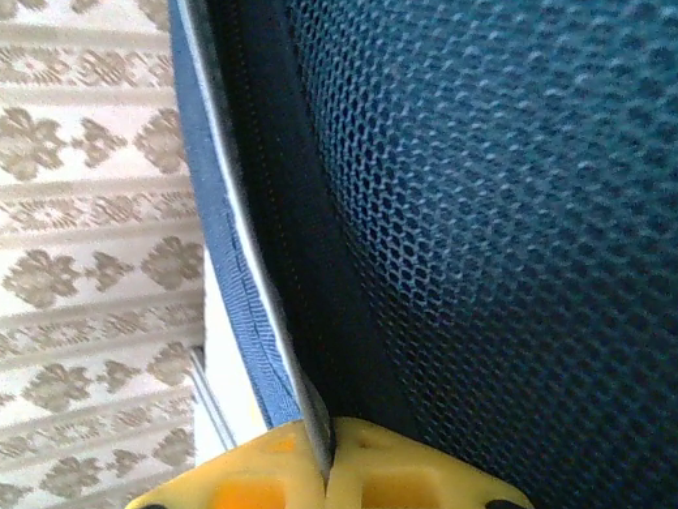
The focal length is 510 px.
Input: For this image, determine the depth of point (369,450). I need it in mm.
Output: around 77 mm
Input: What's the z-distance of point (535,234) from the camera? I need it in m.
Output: around 0.063 m
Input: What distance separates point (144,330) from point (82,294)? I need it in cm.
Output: around 8.7 cm
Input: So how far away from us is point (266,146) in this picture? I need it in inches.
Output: around 3.6 in
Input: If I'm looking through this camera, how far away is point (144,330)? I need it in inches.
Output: around 23.5 in
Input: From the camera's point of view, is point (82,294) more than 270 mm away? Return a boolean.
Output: true
